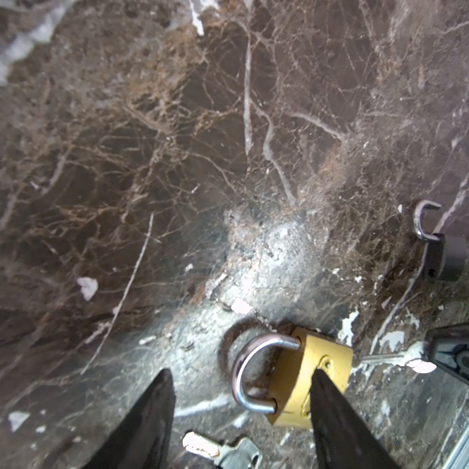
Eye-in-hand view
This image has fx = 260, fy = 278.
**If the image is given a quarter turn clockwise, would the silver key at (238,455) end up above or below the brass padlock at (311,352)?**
above

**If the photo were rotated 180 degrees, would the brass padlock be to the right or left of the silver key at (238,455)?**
left

